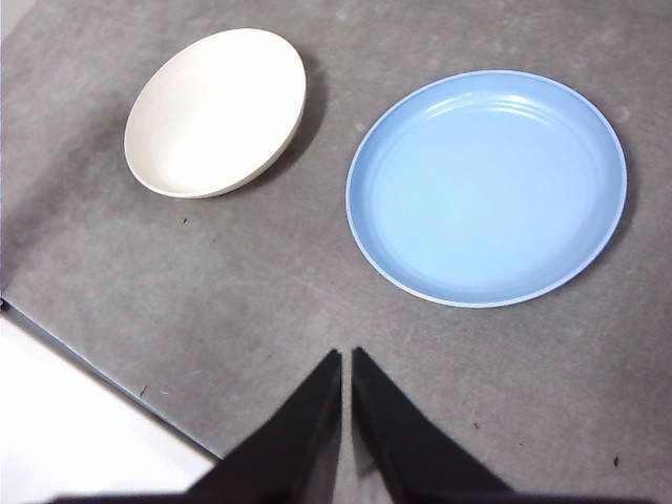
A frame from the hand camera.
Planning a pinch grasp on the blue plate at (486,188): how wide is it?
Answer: Approximately 7.8 inches
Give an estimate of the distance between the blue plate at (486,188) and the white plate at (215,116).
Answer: Approximately 11.4 inches
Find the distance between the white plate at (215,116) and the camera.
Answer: Approximately 19.4 inches
